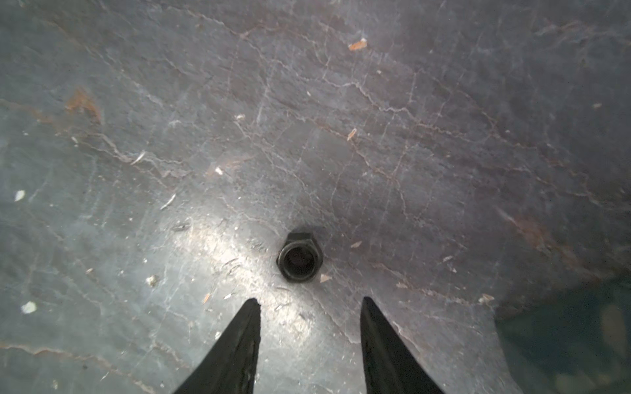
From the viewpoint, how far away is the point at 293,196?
0.115 meters

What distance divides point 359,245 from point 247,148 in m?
0.075

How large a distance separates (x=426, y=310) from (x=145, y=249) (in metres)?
0.156

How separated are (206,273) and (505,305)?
16.4 cm

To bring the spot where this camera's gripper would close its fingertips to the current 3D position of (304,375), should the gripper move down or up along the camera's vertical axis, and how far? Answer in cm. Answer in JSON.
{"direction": "down", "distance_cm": 4.8}

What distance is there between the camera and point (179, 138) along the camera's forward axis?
0.370 ft

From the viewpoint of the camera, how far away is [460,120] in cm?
11.0

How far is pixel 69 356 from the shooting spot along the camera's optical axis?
0.415 feet

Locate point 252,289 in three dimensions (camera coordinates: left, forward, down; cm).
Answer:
(3.1, 12.1, 5.0)

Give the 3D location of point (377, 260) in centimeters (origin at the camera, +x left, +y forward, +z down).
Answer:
(-3.6, 11.8, 3.5)

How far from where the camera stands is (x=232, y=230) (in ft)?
0.386

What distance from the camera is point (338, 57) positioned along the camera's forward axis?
108 millimetres

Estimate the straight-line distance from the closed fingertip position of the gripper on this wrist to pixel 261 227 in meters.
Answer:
0.048

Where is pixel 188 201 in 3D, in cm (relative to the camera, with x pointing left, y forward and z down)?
(6.4, 11.6, 0.5)

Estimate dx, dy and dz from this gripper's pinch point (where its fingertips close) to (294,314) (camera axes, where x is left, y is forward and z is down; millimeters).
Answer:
(9, 27, 13)

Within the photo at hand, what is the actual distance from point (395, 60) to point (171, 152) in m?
0.120

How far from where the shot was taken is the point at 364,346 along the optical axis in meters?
0.090

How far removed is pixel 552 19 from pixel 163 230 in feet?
0.711

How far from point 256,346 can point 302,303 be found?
0.034 meters

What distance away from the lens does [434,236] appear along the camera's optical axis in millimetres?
117

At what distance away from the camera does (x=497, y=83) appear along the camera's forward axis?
0.108 meters

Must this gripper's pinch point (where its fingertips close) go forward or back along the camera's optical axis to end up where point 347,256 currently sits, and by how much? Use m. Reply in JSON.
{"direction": "forward", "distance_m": 0.023}
